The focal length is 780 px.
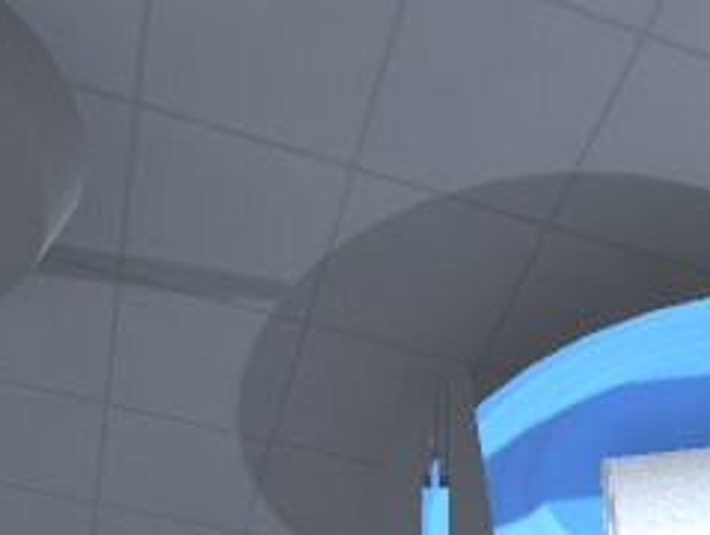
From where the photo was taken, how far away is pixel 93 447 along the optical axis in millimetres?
201

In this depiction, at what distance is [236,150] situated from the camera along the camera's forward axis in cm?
14.9

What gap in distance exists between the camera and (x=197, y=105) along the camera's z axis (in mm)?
144

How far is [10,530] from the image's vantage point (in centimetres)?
22.5

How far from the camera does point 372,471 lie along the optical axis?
0.20m
